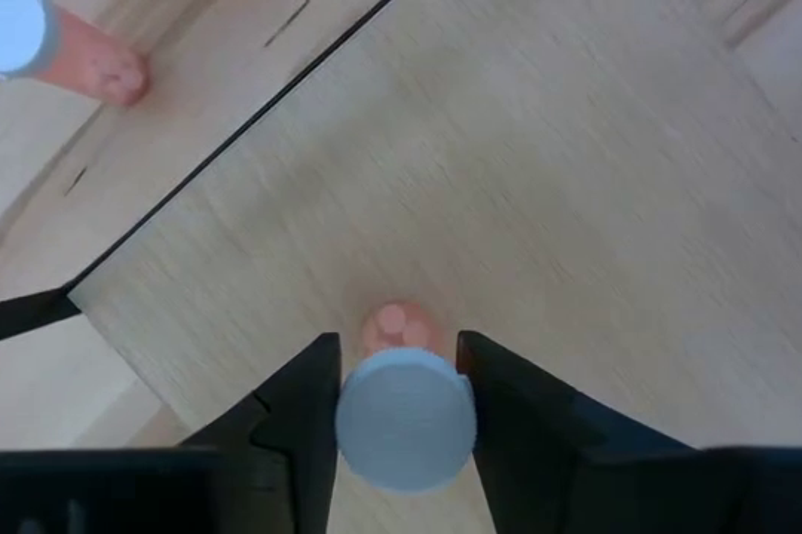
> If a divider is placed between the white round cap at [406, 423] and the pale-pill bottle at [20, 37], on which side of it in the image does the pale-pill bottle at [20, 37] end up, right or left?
left
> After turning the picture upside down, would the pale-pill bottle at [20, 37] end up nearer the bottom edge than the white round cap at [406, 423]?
yes
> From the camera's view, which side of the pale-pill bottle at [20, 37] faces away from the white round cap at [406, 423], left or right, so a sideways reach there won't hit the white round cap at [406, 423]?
left
